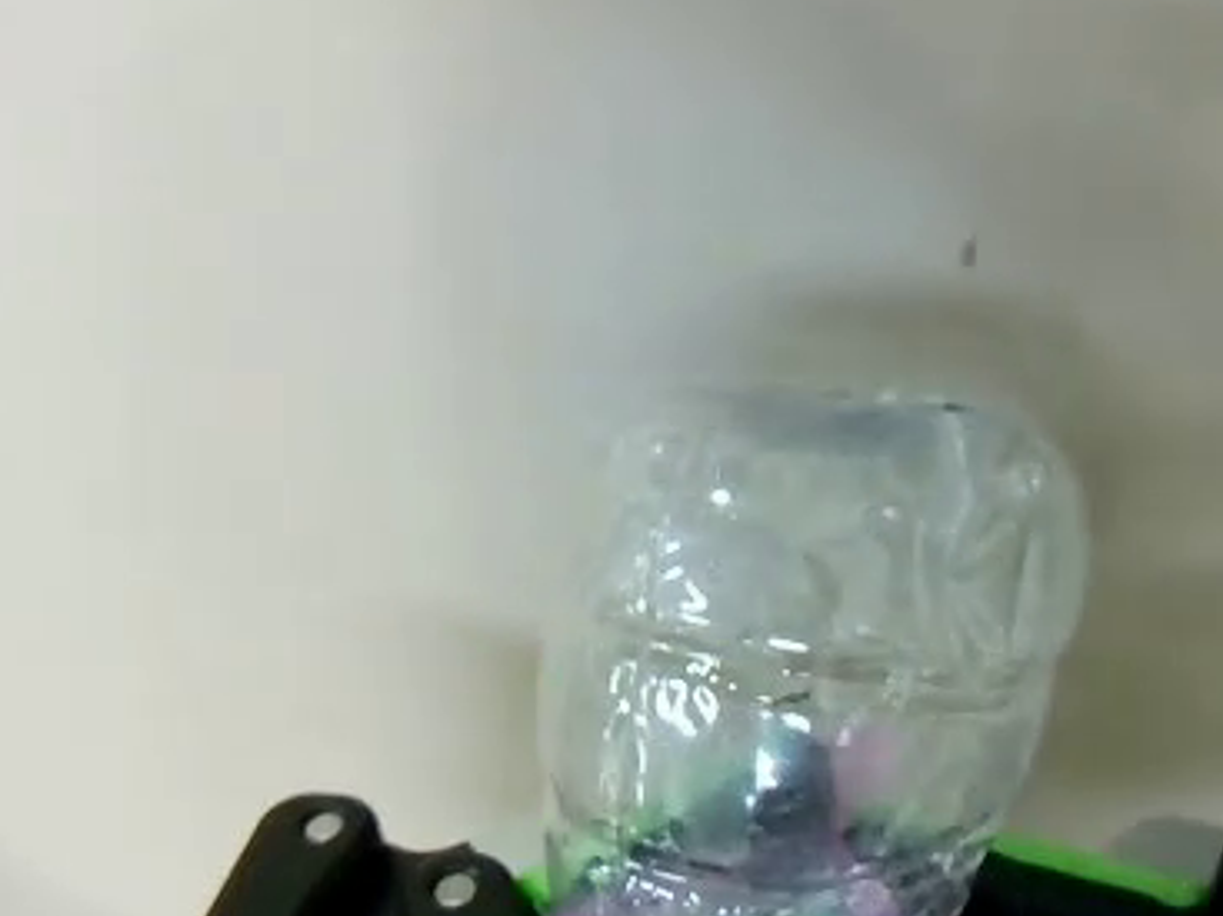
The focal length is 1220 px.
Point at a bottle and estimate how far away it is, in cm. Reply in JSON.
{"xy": [798, 697], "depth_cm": 10.4}
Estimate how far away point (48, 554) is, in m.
0.174
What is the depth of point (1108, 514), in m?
0.150
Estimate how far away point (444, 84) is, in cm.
15.4
